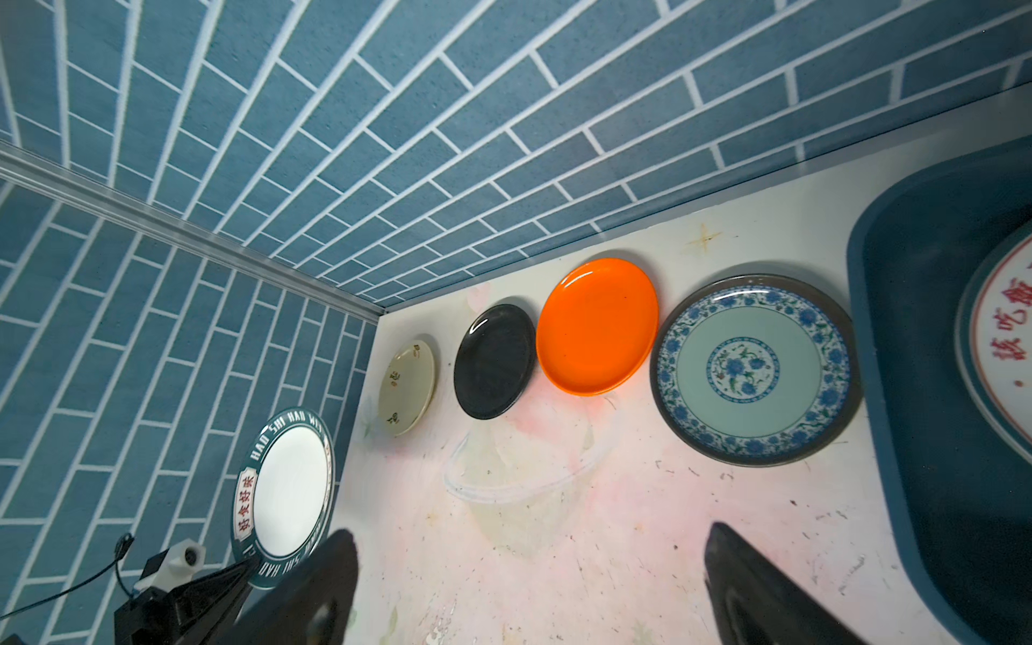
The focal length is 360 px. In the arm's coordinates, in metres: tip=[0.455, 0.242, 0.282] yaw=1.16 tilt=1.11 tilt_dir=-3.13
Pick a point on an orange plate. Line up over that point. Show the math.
Orange plate: at (600, 314)
Spot straight below the gripper: (745, 540)
Offset right in the picture ~ -0.088 m
Offset up in the picture ~ 0.215 m
Picture right, in the arm's axes = (cos(yaw), sin(yaw)) = (cos(1.16), sin(1.16)) = (0.399, 0.917)
Picture up, in the arm's axes = (-sin(yaw), cos(yaw)) = (-0.917, 0.399)
Move = offset right * picture right + offset up * picture up = -0.088 * (0.399, 0.917) + 0.215 * (-0.917, 0.399) = (-0.232, 0.005) m
New position = tip + move = (0.455, 0.242) + (-0.232, 0.005) = (0.223, 0.247) m
Distance to move = sqrt((-0.232)**2 + 0.005**2) = 0.232 m
Lined up to begin with (within 0.02 m)? 0.232 >= 0.02, so no
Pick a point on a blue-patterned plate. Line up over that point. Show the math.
Blue-patterned plate: at (754, 374)
Spot straight below the gripper: (745, 540)
Offset right in the picture ~ 0.038 m
Offset up in the picture ~ 0.115 m
Picture right, in the arm's axes = (cos(yaw), sin(yaw)) = (cos(1.16), sin(1.16)) = (0.399, 0.917)
Picture up, in the arm's axes = (-sin(yaw), cos(yaw)) = (-0.917, 0.399)
Move = offset right * picture right + offset up * picture up = 0.038 * (0.399, 0.917) + 0.115 * (-0.917, 0.399) = (-0.090, 0.081) m
New position = tip + move = (0.455, 0.242) + (-0.090, 0.081) = (0.365, 0.323) m
Distance to move = sqrt((-0.090)**2 + 0.081**2) = 0.121 m
Lined up to begin with (within 0.02 m)? 0.121 >= 0.02, so no
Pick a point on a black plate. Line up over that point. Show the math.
Black plate: at (496, 355)
Spot straight below the gripper: (745, 540)
Offset right in the picture ~ -0.246 m
Offset up in the picture ~ 0.214 m
Picture right, in the arm's axes = (cos(yaw), sin(yaw)) = (cos(1.16), sin(1.16)) = (0.399, 0.917)
Picture up, in the arm's axes = (-sin(yaw), cos(yaw)) = (-0.917, 0.399)
Move = offset right * picture right + offset up * picture up = -0.246 * (0.399, 0.917) + 0.214 * (-0.917, 0.399) = (-0.294, -0.140) m
New position = tip + move = (0.455, 0.242) + (-0.294, -0.140) = (0.161, 0.102) m
Distance to move = sqrt((-0.294)**2 + (-0.140)**2) = 0.326 m
Lined up to begin with (within 0.02 m)? 0.326 >= 0.02, so no
